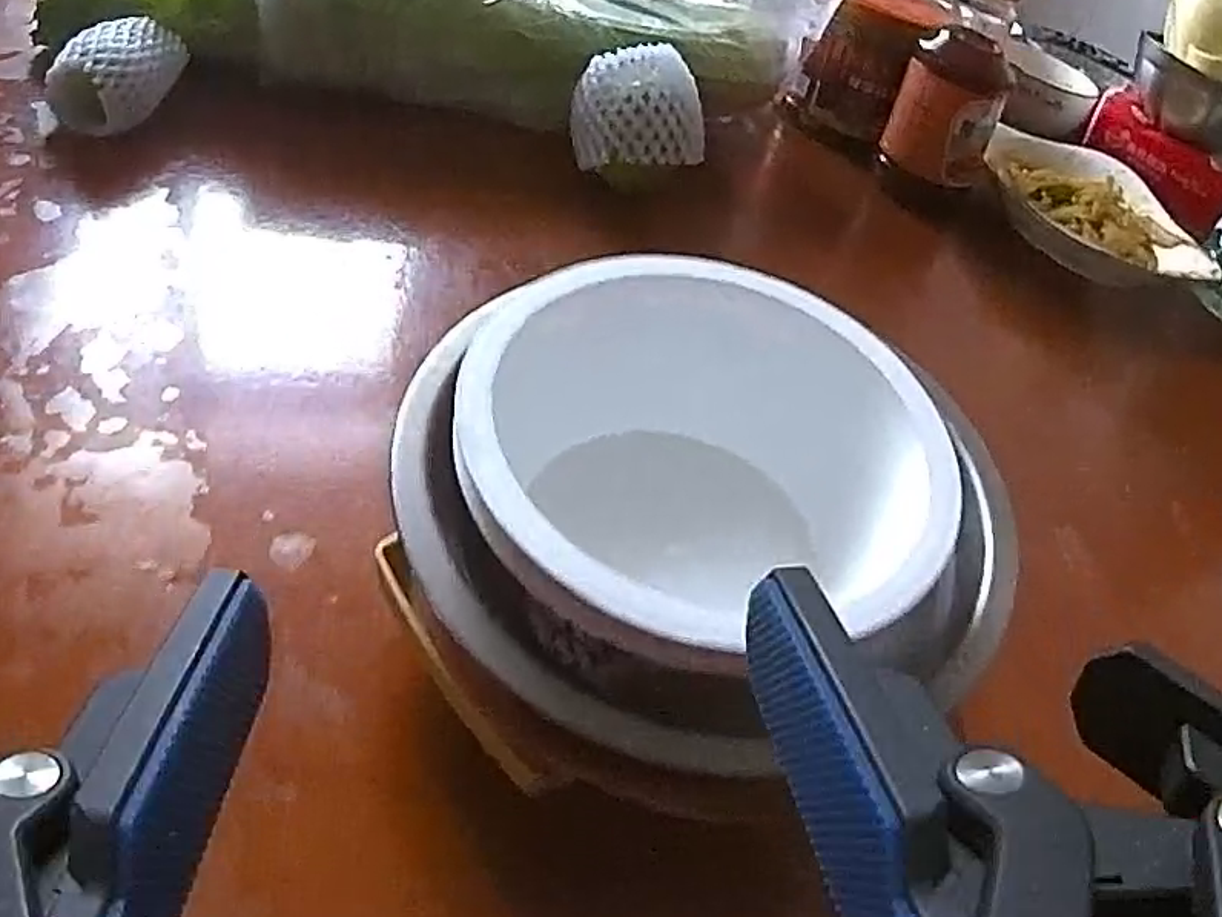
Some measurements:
Do you know how wide the white bowl at (665, 429) is?
4.2 in.
i need the depth for the white bowl at (665, 429)
9.3 in.
